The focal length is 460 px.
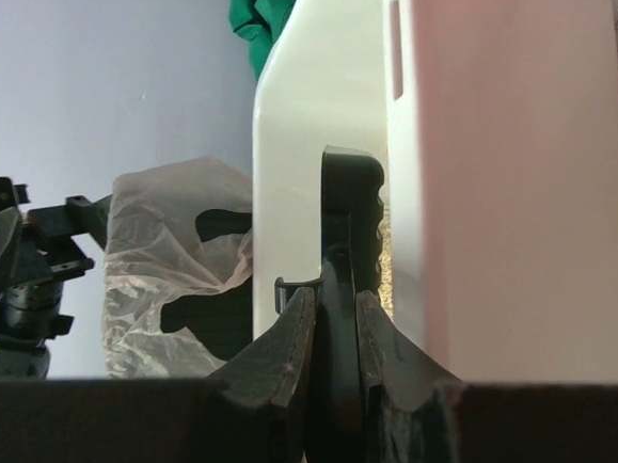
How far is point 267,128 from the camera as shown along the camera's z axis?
0.440 m

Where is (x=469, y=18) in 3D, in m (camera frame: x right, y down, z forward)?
(0.057, -0.076, 0.162)

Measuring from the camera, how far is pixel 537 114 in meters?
0.177

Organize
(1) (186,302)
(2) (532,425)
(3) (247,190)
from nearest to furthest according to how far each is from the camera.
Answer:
(2) (532,425) < (1) (186,302) < (3) (247,190)

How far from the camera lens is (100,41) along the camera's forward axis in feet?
2.479

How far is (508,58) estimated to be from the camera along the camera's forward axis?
17.1 cm

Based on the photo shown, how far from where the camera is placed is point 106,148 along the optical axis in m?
0.790

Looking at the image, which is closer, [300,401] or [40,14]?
[300,401]

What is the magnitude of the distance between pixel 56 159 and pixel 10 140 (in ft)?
0.223

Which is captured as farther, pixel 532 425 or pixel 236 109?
pixel 236 109

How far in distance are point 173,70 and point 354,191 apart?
2.291 feet

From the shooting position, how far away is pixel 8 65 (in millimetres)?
734

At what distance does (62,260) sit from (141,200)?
0.433ft

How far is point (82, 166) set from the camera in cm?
78.7

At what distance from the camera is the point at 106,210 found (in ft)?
1.599

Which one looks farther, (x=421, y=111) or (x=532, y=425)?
(x=421, y=111)

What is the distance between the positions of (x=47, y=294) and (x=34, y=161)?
0.348 m

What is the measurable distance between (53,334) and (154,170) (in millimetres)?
241

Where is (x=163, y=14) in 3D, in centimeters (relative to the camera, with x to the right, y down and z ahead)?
(-23.5, -35.3, 77.0)

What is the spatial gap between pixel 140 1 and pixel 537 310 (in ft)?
2.614

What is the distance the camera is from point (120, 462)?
0.032 m

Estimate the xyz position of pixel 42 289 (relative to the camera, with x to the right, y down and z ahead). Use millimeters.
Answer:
(-283, 62, 507)

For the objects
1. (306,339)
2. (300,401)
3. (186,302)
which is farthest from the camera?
(186,302)
